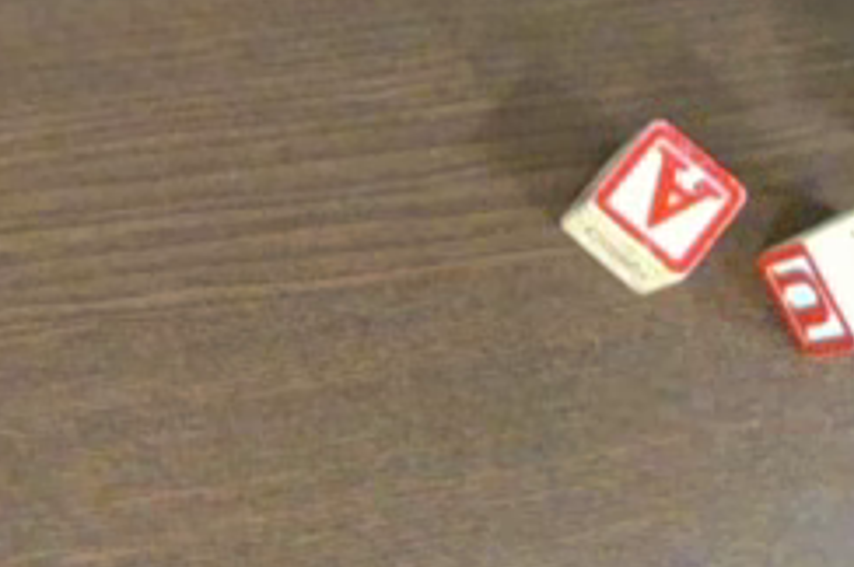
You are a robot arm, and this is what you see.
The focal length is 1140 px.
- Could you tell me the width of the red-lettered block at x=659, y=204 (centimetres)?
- 3.2 cm
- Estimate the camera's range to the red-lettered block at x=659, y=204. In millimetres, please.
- 280 mm
